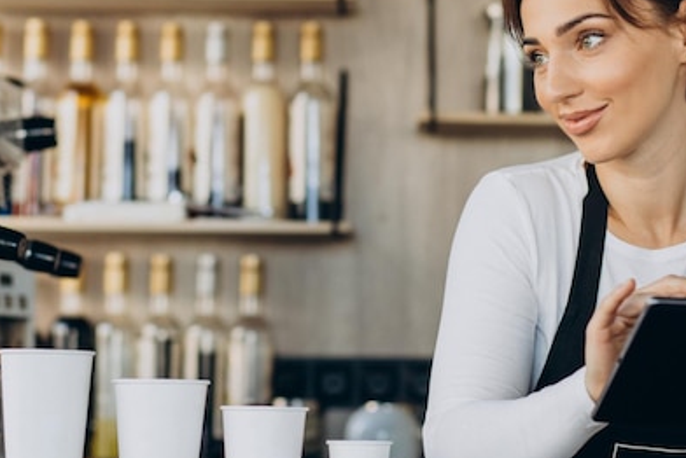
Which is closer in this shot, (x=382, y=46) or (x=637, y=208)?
(x=637, y=208)

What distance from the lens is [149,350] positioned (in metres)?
3.60

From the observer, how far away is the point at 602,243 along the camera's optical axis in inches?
69.9

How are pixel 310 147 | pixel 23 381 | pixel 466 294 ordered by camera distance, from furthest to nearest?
1. pixel 310 147
2. pixel 466 294
3. pixel 23 381

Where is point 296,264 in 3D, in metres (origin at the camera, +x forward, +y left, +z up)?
(3.76, 0.11, -0.08)

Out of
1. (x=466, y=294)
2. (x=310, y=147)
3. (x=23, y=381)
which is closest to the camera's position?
(x=23, y=381)

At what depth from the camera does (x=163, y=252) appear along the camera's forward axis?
3759 mm

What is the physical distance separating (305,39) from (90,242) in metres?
0.68

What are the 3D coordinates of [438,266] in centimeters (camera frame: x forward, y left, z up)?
(376, -22, -9)

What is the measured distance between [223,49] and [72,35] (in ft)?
1.15

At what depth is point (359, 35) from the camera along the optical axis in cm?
377

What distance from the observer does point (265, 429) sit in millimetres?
1332

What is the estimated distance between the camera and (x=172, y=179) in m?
3.63

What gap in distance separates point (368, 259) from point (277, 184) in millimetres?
296

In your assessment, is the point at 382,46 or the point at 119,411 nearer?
the point at 119,411

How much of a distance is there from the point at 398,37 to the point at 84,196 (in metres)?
0.80

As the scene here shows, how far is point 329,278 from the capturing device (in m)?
3.76

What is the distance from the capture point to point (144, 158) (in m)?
3.67

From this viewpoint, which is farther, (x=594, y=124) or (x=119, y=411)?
(x=594, y=124)

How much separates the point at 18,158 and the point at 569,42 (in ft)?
2.99

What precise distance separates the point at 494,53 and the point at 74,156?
38.3 inches

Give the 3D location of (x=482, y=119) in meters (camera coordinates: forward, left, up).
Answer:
(3.61, -0.31, 0.24)

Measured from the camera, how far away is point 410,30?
3763mm
